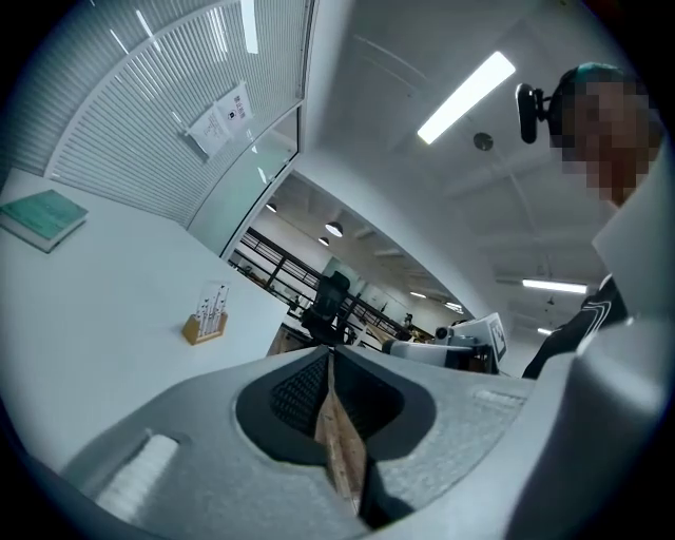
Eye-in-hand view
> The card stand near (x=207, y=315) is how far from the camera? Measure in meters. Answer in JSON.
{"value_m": 0.300}
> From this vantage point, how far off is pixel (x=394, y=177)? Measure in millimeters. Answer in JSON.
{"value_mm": 2641}
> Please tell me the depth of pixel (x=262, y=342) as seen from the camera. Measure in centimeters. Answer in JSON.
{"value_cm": 43.8}
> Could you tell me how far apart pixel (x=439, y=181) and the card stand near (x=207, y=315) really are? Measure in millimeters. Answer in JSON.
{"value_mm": 3593}
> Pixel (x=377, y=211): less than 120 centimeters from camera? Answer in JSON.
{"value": false}
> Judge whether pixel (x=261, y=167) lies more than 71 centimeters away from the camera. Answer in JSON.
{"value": true}
